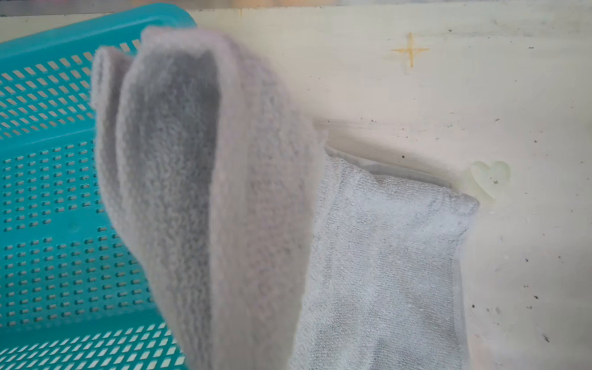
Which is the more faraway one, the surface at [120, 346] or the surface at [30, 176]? the surface at [30, 176]
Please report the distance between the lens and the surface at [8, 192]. about 27.2 cm
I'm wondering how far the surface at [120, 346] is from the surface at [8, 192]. about 20.7 cm
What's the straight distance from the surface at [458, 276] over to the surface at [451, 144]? about 11.3 cm
